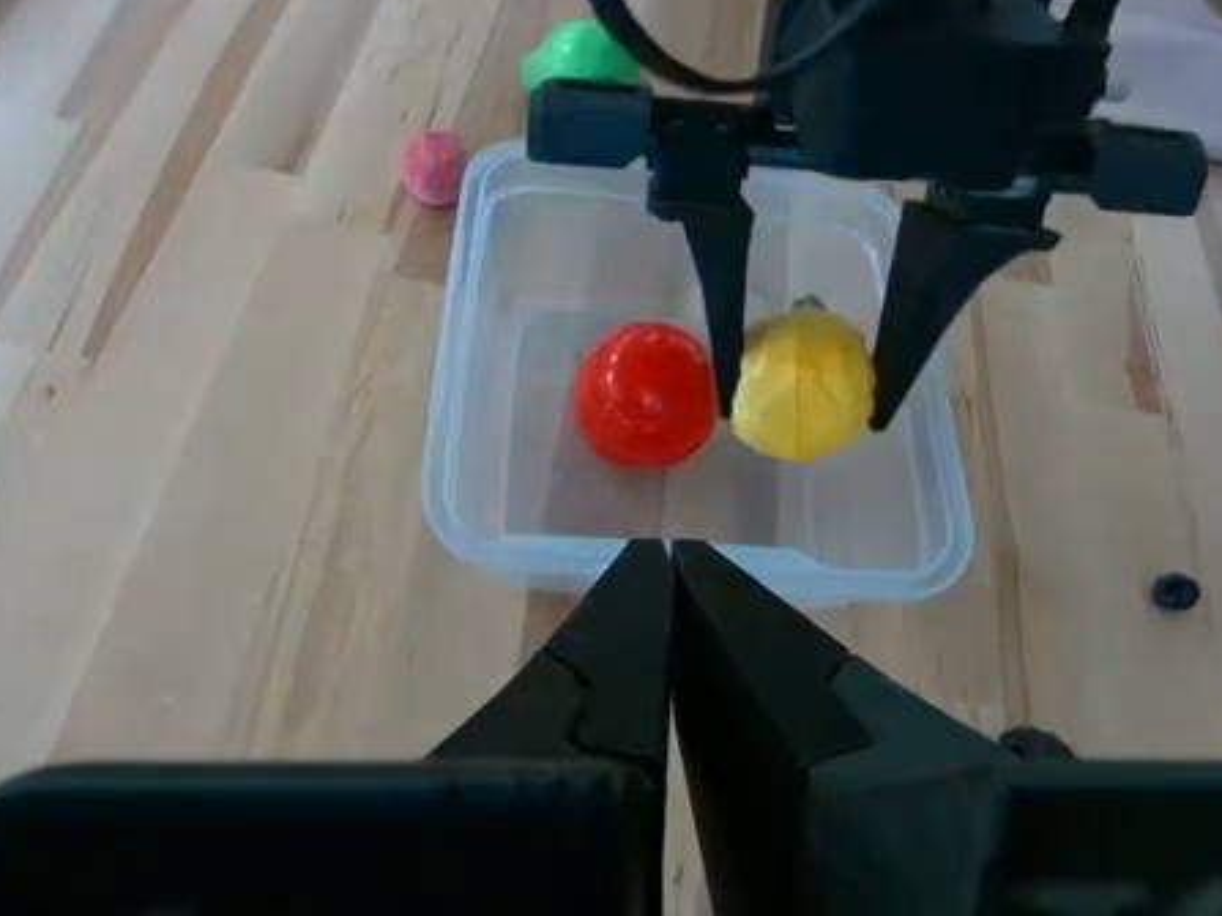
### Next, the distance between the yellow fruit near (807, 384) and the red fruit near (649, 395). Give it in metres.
0.071 metres

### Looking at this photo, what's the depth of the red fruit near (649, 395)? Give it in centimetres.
33.3 centimetres

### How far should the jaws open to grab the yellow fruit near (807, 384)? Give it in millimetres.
42 millimetres

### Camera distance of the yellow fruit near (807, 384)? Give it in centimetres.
28.1 centimetres

